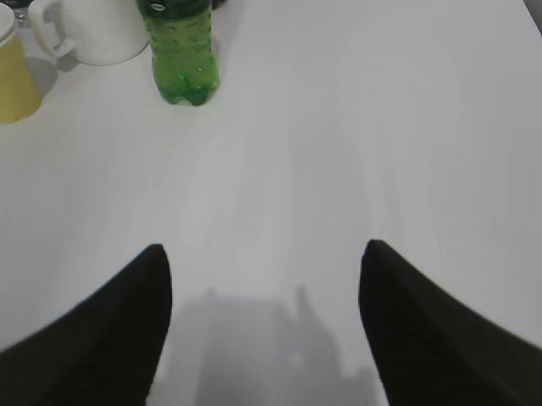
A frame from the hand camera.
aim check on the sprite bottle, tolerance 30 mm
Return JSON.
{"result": false}
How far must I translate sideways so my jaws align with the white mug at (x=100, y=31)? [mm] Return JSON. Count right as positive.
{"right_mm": -150}
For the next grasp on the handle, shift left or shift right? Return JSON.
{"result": "left"}
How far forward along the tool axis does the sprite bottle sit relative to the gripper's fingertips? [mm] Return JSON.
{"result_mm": 274}
